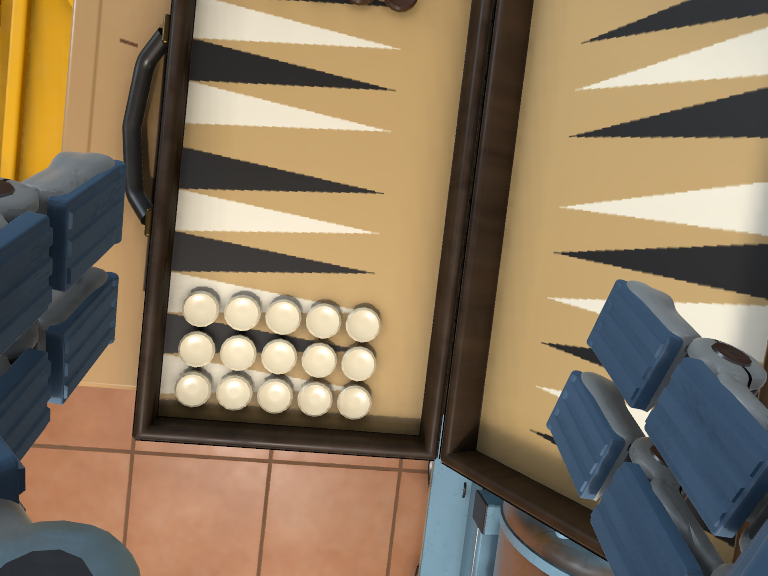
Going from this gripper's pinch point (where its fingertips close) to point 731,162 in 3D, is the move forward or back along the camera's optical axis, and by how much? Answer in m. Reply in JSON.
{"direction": "forward", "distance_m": 0.218}

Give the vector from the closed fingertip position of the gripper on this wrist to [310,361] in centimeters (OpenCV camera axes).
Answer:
(-6.1, 6.0, 39.2)

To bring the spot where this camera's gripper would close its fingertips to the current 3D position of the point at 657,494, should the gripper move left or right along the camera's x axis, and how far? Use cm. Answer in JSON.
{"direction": "right", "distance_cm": 6.1}

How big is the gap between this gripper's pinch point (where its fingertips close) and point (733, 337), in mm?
302

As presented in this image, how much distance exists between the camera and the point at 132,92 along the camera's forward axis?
0.498 metres

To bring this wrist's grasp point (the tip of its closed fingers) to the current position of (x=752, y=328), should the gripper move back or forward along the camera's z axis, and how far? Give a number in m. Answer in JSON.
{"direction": "forward", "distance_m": 0.202}

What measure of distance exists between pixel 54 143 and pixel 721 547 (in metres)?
0.656

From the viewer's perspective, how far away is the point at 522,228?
0.511 meters

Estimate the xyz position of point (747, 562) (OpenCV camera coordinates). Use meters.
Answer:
(0.045, 0.034, 0.073)

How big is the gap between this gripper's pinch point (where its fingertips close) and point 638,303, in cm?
6.5

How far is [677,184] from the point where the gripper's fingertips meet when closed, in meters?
0.325

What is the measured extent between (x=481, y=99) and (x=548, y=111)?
2.33 inches

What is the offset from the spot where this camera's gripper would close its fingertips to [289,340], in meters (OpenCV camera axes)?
(-0.080, 0.042, 0.395)

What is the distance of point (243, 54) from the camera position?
519 mm

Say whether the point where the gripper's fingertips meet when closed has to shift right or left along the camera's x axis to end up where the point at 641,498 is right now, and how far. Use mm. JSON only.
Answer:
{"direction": "right", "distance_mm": 58}

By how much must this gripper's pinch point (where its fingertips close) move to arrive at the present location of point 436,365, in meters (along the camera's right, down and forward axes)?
(0.052, 0.063, 0.383)

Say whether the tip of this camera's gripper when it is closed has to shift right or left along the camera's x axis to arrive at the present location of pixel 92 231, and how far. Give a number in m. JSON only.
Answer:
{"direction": "left", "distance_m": 0.053}

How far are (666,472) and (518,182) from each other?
415mm

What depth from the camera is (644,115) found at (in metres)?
0.419

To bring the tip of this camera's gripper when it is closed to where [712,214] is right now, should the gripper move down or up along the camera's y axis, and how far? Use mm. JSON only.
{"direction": "up", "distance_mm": 52}
